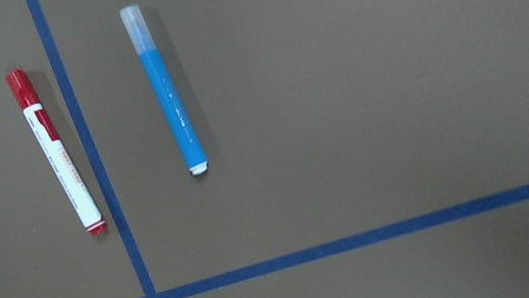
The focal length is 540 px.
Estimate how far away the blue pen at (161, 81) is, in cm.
40.9
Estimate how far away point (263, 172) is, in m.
0.401
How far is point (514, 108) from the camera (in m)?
0.354
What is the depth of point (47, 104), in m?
0.443
